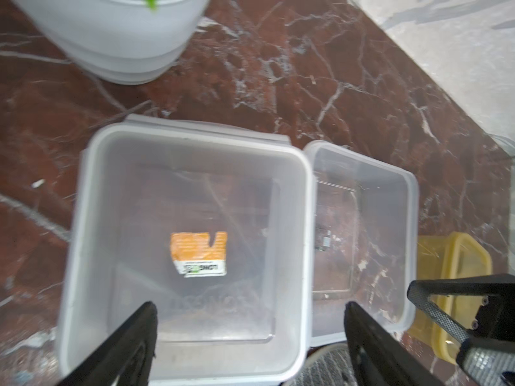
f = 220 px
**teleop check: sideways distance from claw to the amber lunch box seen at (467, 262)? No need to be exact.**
right 33 centimetres

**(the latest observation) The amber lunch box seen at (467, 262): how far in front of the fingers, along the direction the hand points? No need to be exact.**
19 centimetres

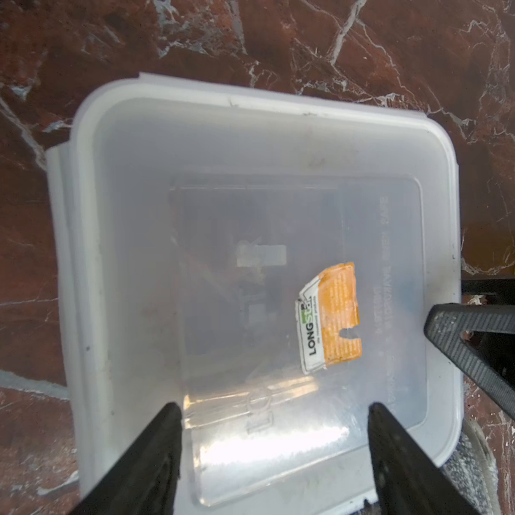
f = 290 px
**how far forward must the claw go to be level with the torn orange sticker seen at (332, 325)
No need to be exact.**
5 centimetres

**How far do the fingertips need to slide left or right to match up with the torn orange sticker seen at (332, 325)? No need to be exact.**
right 3 centimetres

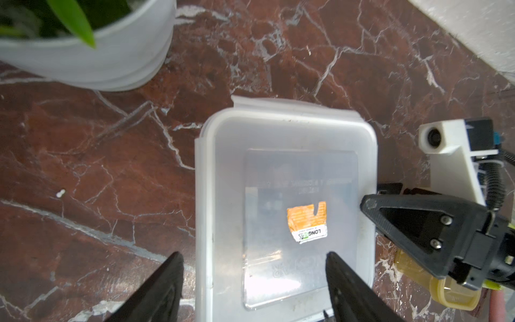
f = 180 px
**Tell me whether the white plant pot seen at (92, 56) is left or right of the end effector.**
left

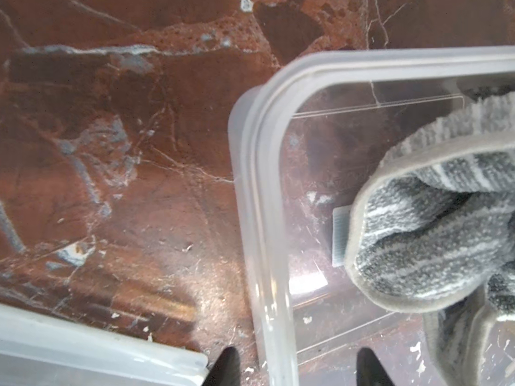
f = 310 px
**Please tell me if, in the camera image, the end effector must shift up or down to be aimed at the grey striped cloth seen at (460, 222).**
up

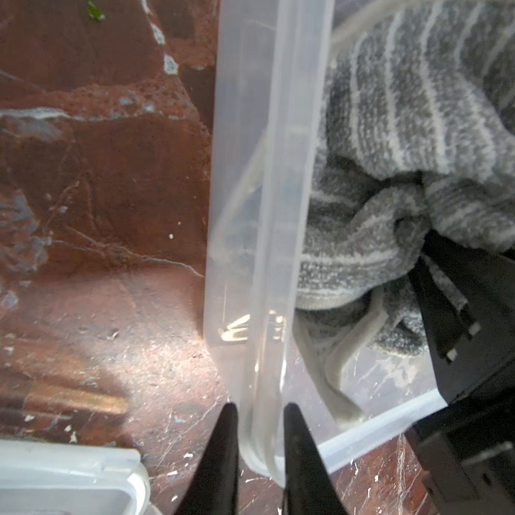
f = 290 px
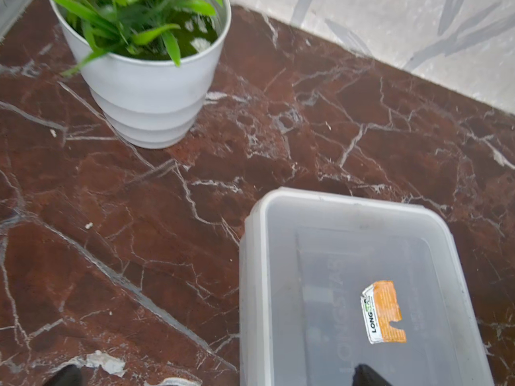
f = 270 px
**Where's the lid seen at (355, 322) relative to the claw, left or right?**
right

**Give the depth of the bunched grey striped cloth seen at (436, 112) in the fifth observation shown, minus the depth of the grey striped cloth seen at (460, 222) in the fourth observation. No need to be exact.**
-5 centimetres

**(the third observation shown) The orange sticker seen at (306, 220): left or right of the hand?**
right

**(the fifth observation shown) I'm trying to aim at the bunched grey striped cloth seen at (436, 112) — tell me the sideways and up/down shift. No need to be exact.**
right 5 centimetres, then up 8 centimetres

